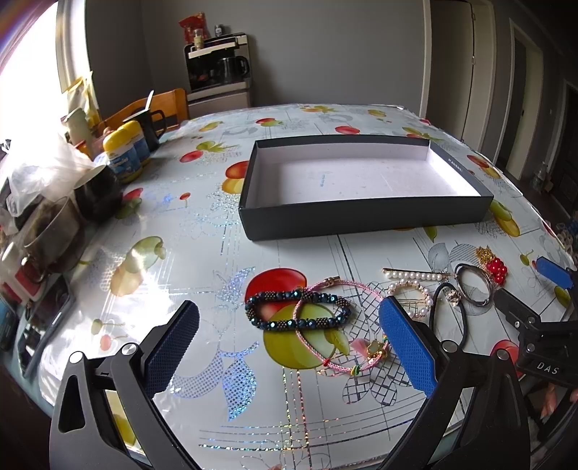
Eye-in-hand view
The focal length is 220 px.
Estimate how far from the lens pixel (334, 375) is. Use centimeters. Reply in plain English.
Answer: In camera coordinates, pixel (334, 375) has a depth of 12.2 cm.
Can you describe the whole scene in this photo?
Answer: A table with a fruit-patterned cover holds several pieces of beaded jewellery and a shallow black box with a white interior. Kitchen items and a plastic bag are crowded along the left side, and black gripper parts reach in from the bottom and right. Behind the table are a grey wall, a wooden chair and doorways.
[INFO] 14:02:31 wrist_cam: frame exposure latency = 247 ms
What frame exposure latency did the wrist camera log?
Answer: The logged frame exposure latency was 247 ms.
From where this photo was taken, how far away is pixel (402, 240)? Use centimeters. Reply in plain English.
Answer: Pixel (402, 240) is at a depth of 20.0 cm.
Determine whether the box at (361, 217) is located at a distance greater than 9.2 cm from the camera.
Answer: Yep
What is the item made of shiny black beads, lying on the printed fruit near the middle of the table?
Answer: A beaded bracelet
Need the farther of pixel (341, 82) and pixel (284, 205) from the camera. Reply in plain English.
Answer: Looking at pixel (341, 82) and pixel (284, 205), the one further back is pixel (341, 82).
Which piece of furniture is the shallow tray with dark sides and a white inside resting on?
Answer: Table
